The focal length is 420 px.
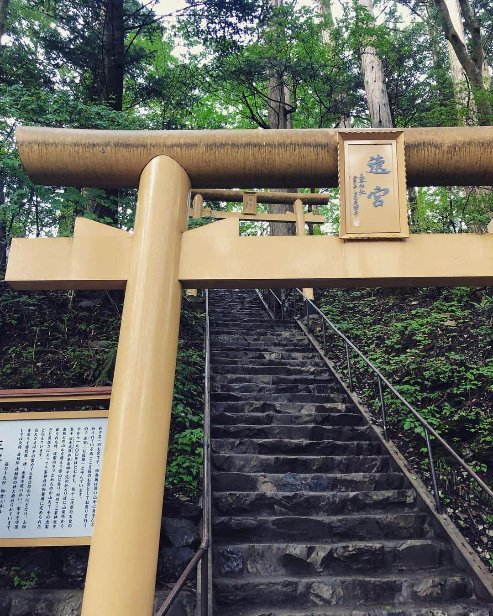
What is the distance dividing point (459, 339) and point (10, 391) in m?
5.94

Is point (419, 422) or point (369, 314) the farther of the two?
point (369, 314)

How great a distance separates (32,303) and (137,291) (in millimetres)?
4230

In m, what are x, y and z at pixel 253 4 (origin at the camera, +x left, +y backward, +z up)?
(-0.13, -7.77, 5.62)

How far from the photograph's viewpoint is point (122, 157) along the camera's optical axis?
3.14m

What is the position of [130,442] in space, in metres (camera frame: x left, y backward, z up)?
(0.69, -2.50, -0.80)

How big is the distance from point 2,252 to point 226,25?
19.5ft

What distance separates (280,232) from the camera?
1152cm

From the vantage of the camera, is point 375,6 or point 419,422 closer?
point 419,422

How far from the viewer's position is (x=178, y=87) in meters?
8.38

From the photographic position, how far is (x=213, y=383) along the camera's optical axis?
6.05 metres

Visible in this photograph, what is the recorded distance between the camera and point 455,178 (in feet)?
10.8

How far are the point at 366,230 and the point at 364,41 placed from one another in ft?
26.8

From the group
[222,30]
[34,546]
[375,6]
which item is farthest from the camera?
[375,6]

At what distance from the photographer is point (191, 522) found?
12.3 ft

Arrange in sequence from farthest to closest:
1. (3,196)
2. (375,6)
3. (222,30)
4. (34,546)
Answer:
(375,6), (222,30), (3,196), (34,546)

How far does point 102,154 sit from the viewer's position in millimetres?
3117

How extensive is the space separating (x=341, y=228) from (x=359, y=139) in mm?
731

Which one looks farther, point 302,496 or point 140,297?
point 302,496

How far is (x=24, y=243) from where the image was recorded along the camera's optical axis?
295cm

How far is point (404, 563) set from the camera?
363 cm

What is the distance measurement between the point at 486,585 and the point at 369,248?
110 inches

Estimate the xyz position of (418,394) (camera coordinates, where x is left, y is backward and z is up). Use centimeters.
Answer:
(-226, -552, -114)
